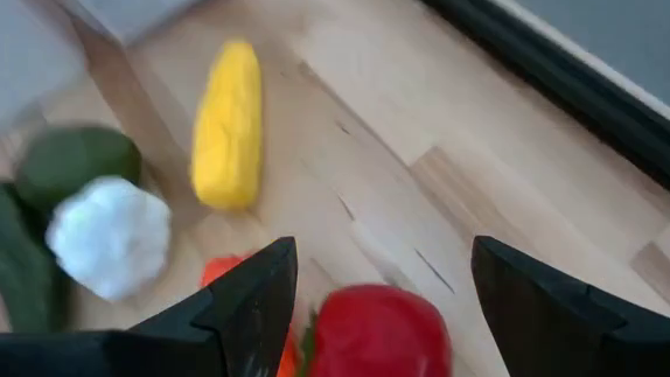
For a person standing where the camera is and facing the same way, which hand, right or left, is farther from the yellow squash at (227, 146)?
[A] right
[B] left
A
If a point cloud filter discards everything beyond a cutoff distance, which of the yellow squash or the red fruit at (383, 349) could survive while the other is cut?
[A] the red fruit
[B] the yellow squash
A
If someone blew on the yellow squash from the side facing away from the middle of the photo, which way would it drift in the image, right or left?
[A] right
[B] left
A
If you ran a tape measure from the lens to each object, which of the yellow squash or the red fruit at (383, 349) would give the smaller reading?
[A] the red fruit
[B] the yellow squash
A
